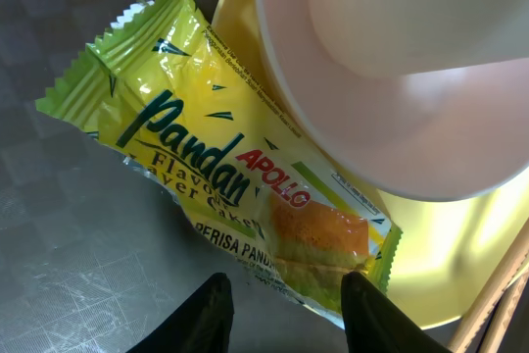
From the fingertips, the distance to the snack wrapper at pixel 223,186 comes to 36 millimetres.
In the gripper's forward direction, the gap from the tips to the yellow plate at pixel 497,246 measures 55 millimetres.
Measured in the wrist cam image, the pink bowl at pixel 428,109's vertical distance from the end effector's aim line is 38 millimetres up.
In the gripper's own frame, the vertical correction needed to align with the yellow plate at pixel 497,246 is 28 millimetres down.
